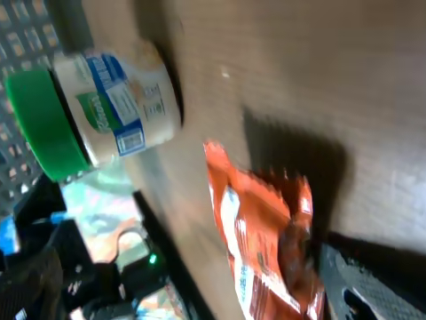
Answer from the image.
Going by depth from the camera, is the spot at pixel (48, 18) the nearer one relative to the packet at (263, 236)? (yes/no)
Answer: No
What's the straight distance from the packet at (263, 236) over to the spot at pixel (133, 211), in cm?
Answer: Best guess: 111.6 cm.
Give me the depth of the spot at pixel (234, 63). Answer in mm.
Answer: About 96 mm.
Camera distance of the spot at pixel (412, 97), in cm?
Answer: Estimated at 5.2 cm.
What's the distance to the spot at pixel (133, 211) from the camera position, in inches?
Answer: That's 44.8 in.
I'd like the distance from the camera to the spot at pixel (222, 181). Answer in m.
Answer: Estimated at 0.104 m.
